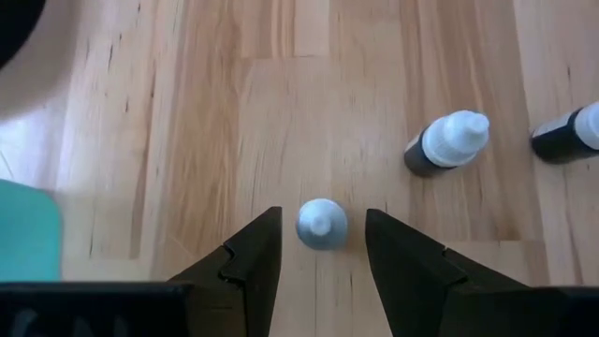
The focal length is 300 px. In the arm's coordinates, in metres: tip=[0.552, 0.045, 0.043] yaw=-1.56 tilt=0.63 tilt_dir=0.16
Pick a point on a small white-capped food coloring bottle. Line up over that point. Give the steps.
Small white-capped food coloring bottle: at (322, 225)
Spot straight below the gripper: (329, 224)
Gap right in the image ≈ -0.003 m
Gap up in the image ≈ -0.001 m
Image right, in the arm's axes = (cos(yaw), sin(yaw)) = (cos(-1.56), sin(-1.56)) = (0.011, -1.000)
Image up, in the arm's axes = (-sin(yaw), cos(yaw)) = (1.000, 0.011)
Move = gap right × image right + gap up × image up = -0.003 × (0.011, -1.000) + (-0.001) × (1.000, 0.011) = (-0.001, 0.003) m
Goal = tip + move = (0.552, 0.045) + (-0.001, 0.003) = (0.551, 0.048) m
Distance to move = √((-0.001)² + 0.003²) = 0.003 m
Lined up before the move (within 0.02 m)? 0.003 < 0.02, so yes
